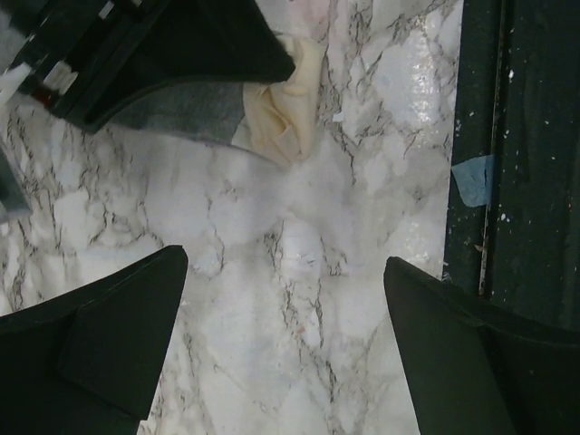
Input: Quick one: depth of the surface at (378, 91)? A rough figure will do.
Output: About 23 cm.
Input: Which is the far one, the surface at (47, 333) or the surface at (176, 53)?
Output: The surface at (176, 53).
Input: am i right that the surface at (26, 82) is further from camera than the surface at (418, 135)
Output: No.
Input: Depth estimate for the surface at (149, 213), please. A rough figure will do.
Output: About 25 cm.
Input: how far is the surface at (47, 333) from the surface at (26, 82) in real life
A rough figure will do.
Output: About 10 cm.
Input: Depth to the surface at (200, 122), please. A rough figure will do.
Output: About 24 cm.
